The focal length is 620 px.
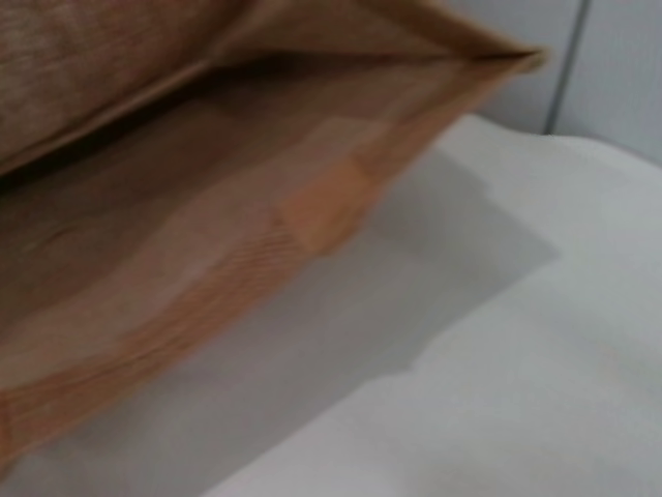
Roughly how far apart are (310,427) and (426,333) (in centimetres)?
7.1

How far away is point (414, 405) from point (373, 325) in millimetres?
45

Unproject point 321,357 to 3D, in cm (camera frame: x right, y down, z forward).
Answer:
(-0.8, 5.1, 29.9)

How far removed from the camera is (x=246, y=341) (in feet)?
0.996

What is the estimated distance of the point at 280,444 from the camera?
0.903ft

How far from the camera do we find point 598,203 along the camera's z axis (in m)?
0.348

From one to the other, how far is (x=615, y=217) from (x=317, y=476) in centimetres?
20.8

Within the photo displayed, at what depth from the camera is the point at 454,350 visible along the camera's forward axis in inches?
11.67

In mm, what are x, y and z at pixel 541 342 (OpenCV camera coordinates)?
(96, 43, 297)

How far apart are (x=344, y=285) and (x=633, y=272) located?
145mm

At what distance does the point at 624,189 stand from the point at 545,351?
12.0cm

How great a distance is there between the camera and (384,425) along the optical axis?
0.278 m

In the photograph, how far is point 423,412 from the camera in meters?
0.280

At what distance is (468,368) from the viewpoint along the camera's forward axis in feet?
0.953

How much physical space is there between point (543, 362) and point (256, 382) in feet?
0.436

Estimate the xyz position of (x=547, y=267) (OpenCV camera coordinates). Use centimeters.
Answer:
(10.7, 0.9, 32.2)

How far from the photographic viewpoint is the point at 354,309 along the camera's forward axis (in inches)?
12.38

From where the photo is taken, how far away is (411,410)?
281 millimetres
